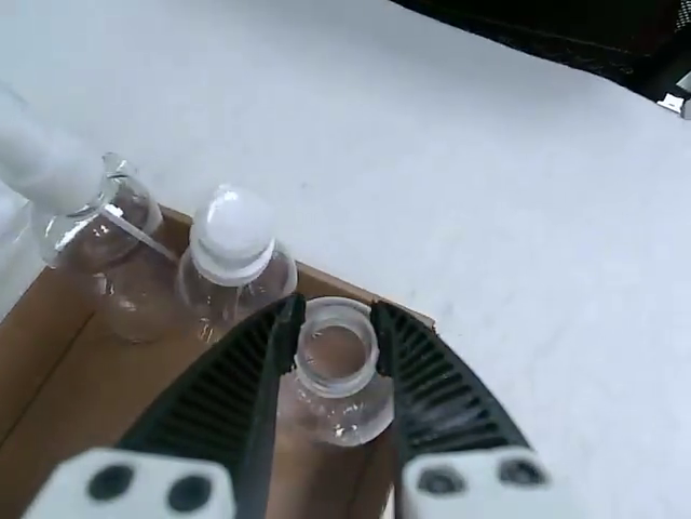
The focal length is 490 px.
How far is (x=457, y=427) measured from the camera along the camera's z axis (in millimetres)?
89

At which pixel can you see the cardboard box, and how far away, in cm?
(65,358), 23.6 cm

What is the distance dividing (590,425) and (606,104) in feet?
0.773

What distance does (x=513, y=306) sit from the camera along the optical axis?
0.279 metres

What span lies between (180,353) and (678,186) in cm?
33.5

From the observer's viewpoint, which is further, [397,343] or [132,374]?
[132,374]

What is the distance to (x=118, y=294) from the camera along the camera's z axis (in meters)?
0.197

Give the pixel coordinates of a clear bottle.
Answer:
(329,406)

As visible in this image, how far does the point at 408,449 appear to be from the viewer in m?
0.086

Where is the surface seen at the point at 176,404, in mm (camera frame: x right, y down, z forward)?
(-31, 29, 94)

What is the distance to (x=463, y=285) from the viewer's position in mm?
281

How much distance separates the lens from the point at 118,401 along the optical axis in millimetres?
232

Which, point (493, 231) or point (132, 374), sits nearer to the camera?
point (132, 374)

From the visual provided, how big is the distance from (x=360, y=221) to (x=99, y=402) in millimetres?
166

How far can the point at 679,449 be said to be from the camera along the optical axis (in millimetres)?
250

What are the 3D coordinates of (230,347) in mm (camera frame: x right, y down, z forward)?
(-25, 22, 113)

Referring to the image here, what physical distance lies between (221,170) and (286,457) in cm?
17.0

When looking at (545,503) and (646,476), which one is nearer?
(545,503)

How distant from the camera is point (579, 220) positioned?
1.022 feet
